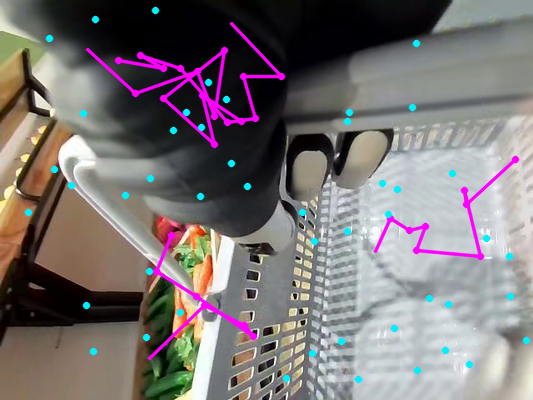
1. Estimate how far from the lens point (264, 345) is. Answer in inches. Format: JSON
{"result_in": 8.3}
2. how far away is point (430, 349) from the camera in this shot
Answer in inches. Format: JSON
{"result_in": 10.0}
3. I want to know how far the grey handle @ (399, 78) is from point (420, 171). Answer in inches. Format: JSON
{"result_in": 11.6}
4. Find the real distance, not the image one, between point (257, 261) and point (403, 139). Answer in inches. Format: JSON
{"result_in": 9.6}
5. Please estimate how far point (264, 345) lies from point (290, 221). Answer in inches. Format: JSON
{"result_in": 5.7}
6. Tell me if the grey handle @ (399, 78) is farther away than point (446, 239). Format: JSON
{"result": false}
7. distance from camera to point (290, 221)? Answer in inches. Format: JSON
{"result_in": 4.5}
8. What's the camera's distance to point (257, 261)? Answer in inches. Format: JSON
{"result_in": 7.9}
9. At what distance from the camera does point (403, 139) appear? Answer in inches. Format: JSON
{"result_in": 12.1}
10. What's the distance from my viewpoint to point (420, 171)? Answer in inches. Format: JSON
{"result_in": 12.2}
